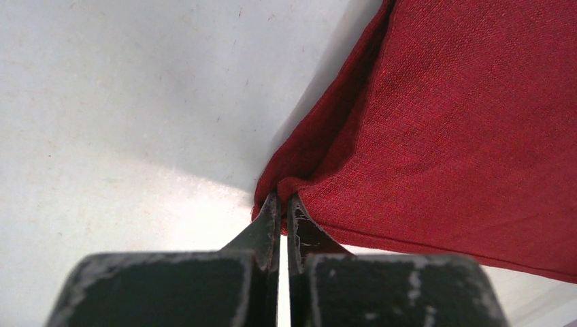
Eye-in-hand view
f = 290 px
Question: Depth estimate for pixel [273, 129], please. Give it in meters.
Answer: ~0.125 m

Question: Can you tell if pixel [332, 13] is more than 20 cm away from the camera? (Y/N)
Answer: N

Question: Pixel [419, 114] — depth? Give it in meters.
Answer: ~0.138 m

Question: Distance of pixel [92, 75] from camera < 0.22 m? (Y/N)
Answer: Y

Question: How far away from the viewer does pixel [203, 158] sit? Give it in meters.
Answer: ~0.125 m

